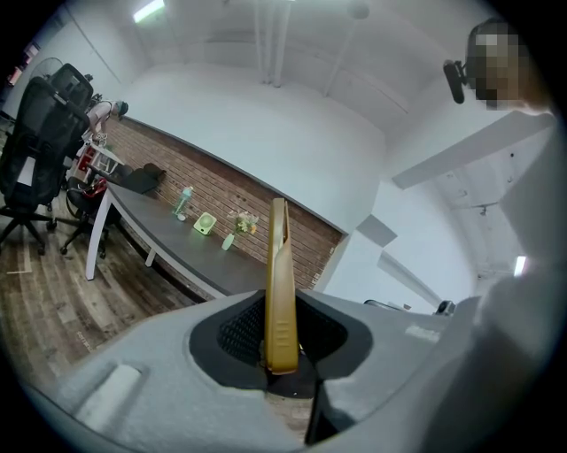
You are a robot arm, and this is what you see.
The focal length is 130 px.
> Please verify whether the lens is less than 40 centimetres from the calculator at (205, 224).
No.
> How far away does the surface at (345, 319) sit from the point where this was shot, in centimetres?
6 centimetres.
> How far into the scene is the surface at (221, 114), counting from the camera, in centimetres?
126 centimetres.
